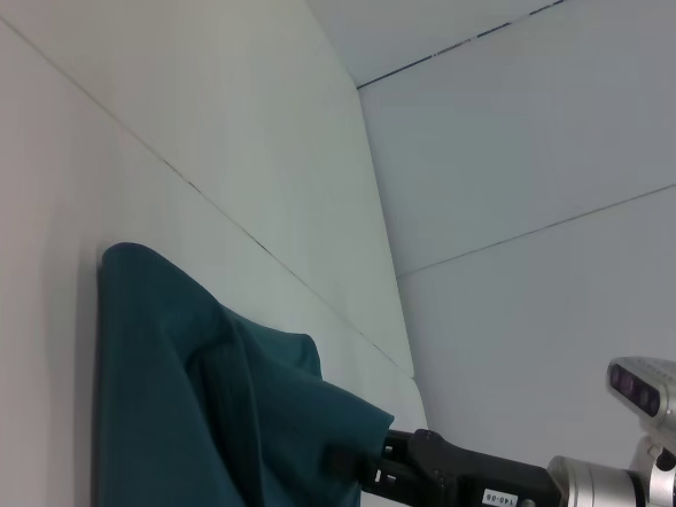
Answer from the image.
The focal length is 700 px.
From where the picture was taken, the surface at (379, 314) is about 37 in away.
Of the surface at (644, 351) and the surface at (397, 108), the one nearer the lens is the surface at (644, 351).
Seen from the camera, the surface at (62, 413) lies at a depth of 13 in.
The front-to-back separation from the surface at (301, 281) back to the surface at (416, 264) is 16 in.
